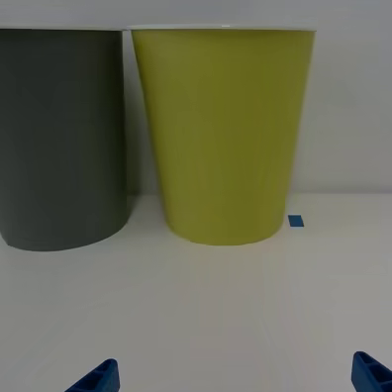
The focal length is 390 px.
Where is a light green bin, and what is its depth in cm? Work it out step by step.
Pixel: (222, 135)
Edge pixels: (223, 30), (223, 245)
Size in the image = 245 - 30 = 215 px
True size ~ 22.5 cm
Depth = focal length * true size / size in the image = 390 * 22.5 / 215 = 40.8 cm
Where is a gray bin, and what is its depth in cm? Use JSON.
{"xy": [59, 135], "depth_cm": 38.5}
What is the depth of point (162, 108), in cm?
39.9
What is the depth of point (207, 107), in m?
0.38
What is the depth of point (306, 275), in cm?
41.3
